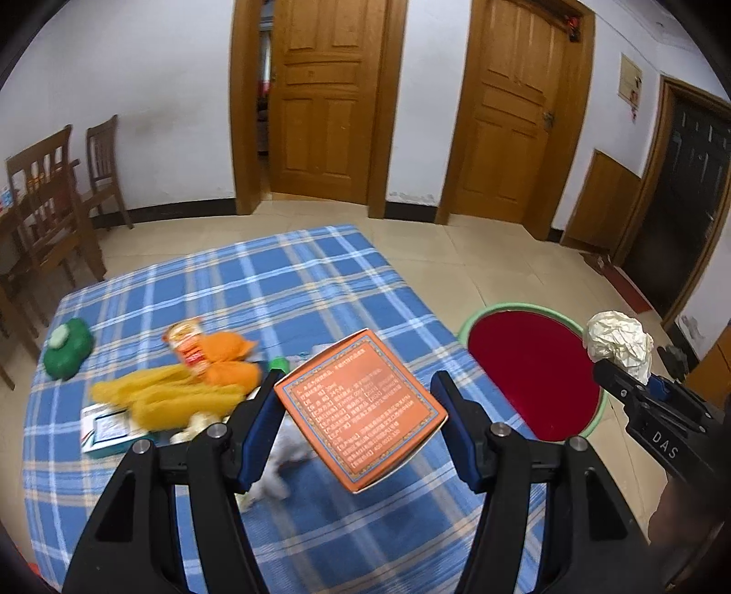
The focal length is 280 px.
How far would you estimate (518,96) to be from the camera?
131.8 cm

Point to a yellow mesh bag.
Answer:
(160,397)

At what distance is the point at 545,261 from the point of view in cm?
161.1

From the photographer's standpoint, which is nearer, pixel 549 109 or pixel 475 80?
pixel 475 80

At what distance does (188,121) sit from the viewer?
1221mm

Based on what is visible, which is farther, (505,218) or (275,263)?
(505,218)

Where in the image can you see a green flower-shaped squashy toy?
(66,347)

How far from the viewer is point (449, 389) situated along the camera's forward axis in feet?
0.314

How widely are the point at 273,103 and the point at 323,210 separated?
0.902 metres

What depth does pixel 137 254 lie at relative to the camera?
1.317m

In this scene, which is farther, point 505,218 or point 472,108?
point 505,218

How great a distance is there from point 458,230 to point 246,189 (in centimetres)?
141.6

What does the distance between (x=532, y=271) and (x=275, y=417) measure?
1784mm

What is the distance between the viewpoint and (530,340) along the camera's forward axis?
1.347 feet

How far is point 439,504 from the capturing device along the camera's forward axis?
0.540 feet

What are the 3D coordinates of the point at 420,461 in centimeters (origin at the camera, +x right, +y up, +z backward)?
(4.6, -12.4, -19.2)

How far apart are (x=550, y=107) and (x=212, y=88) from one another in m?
2.275

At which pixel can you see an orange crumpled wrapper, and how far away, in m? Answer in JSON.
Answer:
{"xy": [184, 344], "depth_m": 0.230}

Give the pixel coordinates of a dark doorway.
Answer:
(685, 219)

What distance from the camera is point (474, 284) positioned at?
4.333ft

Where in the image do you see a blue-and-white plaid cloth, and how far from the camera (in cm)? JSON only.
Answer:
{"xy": [292, 283], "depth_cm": 34.2}

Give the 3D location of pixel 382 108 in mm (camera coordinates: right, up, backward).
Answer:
(116, 1086, -1301)

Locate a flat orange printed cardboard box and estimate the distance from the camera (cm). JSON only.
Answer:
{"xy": [360, 406], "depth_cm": 8.9}
